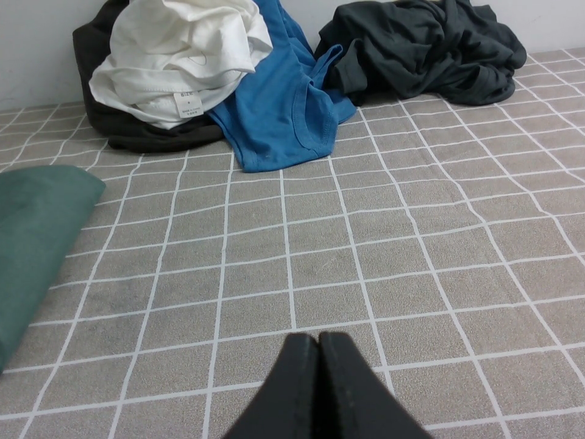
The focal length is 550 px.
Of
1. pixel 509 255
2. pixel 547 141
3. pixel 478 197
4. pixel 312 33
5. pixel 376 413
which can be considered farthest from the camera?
pixel 312 33

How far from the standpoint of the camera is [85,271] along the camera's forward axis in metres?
0.41

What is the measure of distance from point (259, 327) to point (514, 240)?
0.19 m

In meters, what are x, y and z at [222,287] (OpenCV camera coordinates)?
(-0.048, 0.047, 0.377)

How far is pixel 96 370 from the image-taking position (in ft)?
1.07

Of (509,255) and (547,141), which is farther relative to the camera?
(547,141)

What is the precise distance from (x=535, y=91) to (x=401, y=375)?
44.0 centimetres

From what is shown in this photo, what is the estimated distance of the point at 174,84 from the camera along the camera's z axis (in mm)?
569

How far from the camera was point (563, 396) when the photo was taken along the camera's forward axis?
271 millimetres

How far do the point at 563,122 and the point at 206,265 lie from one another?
372mm

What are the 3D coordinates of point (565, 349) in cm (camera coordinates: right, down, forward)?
(14.7, 7.0, 29.7)

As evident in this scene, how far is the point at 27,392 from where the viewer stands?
1.038 feet

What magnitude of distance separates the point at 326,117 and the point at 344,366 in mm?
478

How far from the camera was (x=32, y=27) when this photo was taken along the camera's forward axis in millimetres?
703

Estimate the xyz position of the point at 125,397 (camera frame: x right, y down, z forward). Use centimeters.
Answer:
(-9.1, 9.8, 30.4)

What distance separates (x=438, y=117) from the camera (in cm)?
57.9

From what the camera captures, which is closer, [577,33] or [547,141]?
[547,141]

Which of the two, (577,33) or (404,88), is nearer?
(404,88)

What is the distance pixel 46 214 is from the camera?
0.41 meters

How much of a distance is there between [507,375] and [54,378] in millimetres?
254

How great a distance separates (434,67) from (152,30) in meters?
0.31

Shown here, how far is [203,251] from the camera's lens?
417mm

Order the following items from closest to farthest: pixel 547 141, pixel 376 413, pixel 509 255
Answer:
pixel 376 413 → pixel 509 255 → pixel 547 141
